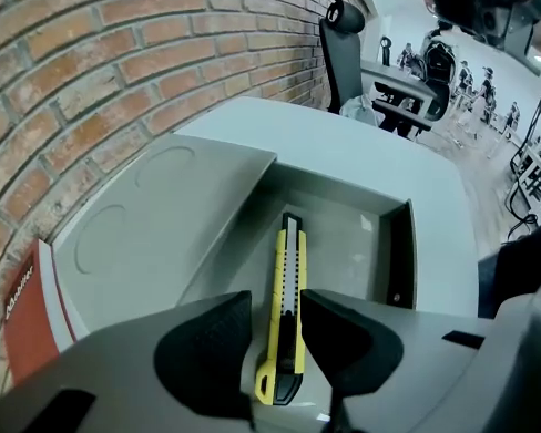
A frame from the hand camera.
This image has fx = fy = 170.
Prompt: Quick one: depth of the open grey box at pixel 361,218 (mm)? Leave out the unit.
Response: 179

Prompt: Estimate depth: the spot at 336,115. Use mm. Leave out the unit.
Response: 334

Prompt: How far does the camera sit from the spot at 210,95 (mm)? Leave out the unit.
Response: 354

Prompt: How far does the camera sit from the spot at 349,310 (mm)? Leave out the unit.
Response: 64

